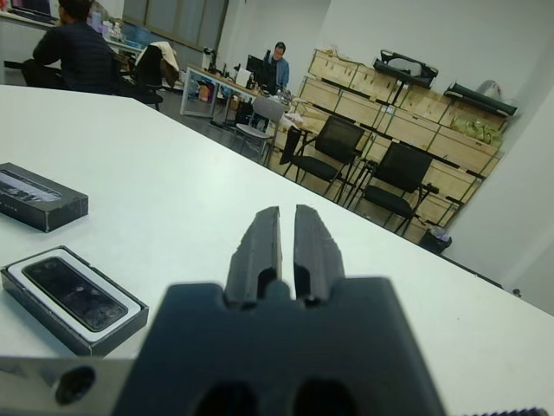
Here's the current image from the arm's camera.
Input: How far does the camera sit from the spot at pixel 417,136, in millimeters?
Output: ~3002 mm
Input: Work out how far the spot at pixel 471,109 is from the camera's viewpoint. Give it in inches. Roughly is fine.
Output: ~120 in
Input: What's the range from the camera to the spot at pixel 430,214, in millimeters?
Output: ~3098 mm
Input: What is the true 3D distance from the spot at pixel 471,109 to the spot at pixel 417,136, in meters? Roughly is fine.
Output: ~0.76 m
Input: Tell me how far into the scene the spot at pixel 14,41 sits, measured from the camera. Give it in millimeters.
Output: ~2595 mm
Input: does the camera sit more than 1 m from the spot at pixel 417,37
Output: Yes
